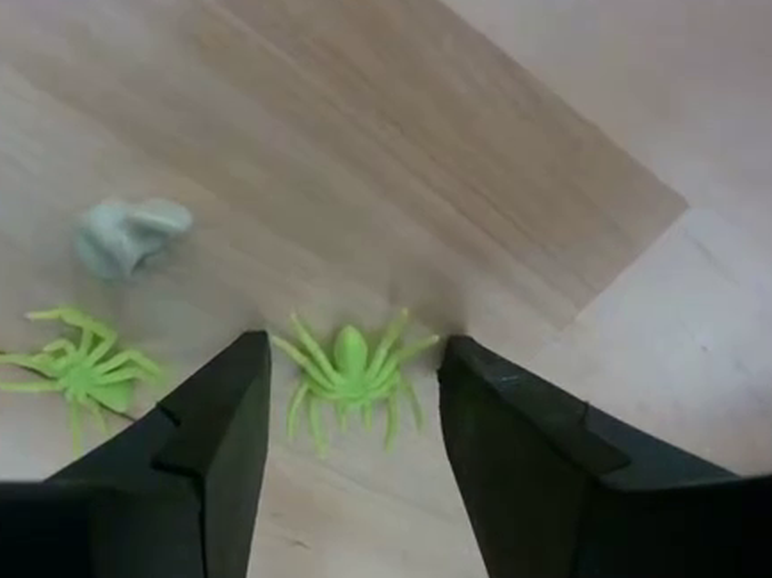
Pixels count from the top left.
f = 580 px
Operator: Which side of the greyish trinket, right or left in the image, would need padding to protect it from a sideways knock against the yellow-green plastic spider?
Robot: right
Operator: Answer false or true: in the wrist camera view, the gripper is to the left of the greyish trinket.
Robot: false
